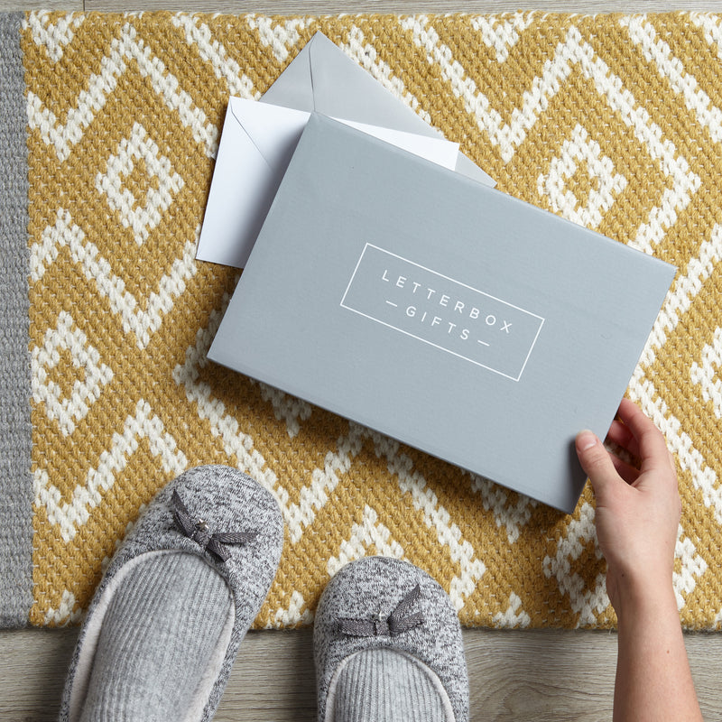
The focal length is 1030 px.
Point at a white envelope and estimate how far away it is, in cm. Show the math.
Pixel: (266, 168)
Opposite edges: (208, 199), (438, 135)
Span in the image = sqrt((438 - 208)**2 + (199 - 135)**2) = 239 px
Real span ~ 16.3 cm
Distance = focal length * real span / span in the image = 1030 * 16.3 / 239 = 70.2 cm
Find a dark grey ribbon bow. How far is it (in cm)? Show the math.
Pixel: (204, 533)
Opposite edges: (171, 510), (244, 543)
Span in the image = sqrt((244 - 171)**2 + (543 - 510)**2) = 80 px
Real span ~ 5.4 cm
Distance = focal length * real span / span in the image = 1030 * 5.4 / 80 = 69.5 cm
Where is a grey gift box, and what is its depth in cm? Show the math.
Pixel: (439, 312)
Opposite edges: (259, 236), (624, 388)
Span in the image = sqrt((624 - 259)**2 + (388 - 236)**2) = 395 px
Real span ~ 25.3 cm
Distance = focal length * real span / span in the image = 1030 * 25.3 / 395 = 66.0 cm
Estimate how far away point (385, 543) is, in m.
0.712
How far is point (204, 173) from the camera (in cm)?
71.3
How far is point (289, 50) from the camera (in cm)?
71.8
